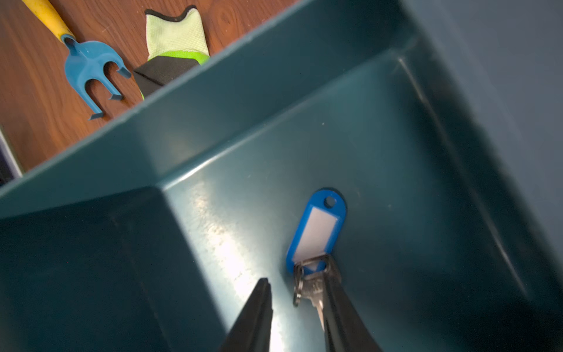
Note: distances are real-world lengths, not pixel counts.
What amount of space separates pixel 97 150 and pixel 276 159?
77 mm

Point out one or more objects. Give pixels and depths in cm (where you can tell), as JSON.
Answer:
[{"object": "blue tag", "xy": [317, 234], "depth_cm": 11.1}, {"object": "drawer", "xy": [213, 107]}]

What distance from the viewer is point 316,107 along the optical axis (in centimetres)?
11.2

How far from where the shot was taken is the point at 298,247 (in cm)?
11.2

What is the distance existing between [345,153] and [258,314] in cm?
8.3

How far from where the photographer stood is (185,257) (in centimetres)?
12.2

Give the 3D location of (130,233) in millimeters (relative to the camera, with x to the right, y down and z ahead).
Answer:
(-98, 33, 123)

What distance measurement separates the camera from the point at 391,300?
112 mm

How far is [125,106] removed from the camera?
0.872 feet

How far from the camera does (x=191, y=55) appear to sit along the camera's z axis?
0.892 feet

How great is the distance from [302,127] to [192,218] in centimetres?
8.5

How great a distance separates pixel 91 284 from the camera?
0.323 ft

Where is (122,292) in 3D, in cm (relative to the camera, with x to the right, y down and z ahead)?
(-9.2, 6.1, 11.0)

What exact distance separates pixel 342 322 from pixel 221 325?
9.0cm

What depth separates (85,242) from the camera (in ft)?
0.341
